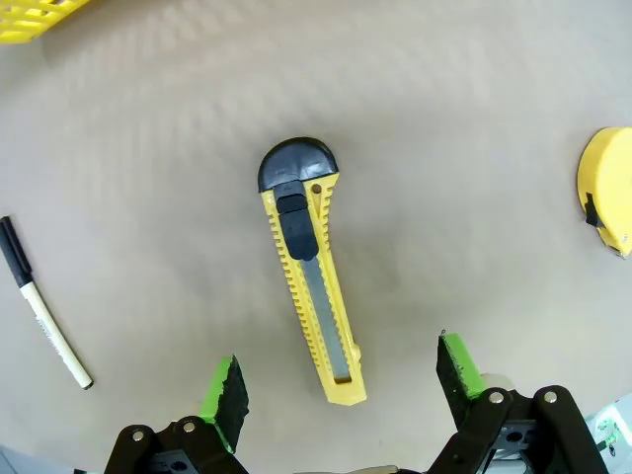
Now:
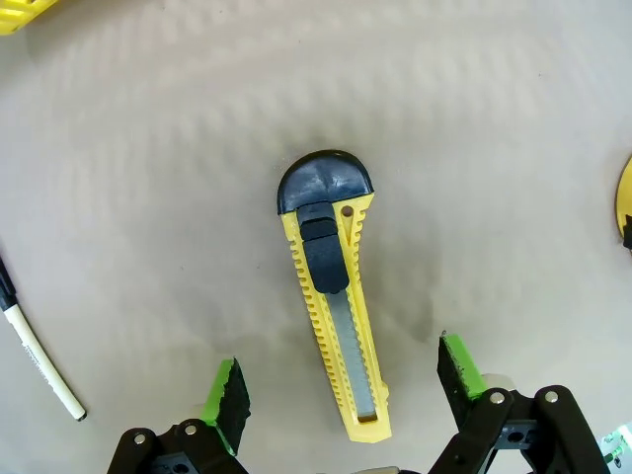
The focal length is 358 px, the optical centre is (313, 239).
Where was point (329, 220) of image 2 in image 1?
[300, 196]
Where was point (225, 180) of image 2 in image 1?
[216, 165]
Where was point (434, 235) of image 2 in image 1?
[397, 211]
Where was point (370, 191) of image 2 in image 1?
[336, 170]
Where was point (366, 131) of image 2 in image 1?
[335, 121]
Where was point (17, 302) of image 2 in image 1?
[32, 280]
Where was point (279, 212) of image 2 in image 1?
[260, 191]
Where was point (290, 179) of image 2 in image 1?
[268, 162]
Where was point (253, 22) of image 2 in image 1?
[238, 30]
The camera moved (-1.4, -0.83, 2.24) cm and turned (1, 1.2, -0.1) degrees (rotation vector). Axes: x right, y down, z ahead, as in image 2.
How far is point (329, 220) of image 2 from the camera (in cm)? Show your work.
Same point in image 1: (300, 196)
Lens distortion: small
Without the rotation = (300, 196) rotated by (-1, -1.2, 0.1) degrees = (293, 202)
Disparity in x = 293 - 329 = -36 px
Pixels from centre = 293 - 313 = -20 px
Depth = (focal length * move right - pixels from centre * move ahead) / disparity = (358 * (-1.4) - (-20) * 2.24) / (-36) = (-501.2 - (-44.8)) / (-36) = -456.4 / (-36) = 12.7 cm
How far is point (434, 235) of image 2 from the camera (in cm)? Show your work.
Same point in image 1: (397, 211)
Lens distortion: small
Without the rotation = (397, 211) rotated by (-1, -1.2, 0.1) degrees = (389, 218)
Disparity in x = 389 - 434 = -45 px
Pixels from centre = 389 - 313 = 76 px
Depth = (focal length * move right - pixels from centre * move ahead) / disparity = (358 * (-1.4) - 76 * 2.24) / (-45) = (-501.2 - 170.24) / (-45) = -671.44 / (-45) = 14.9 cm
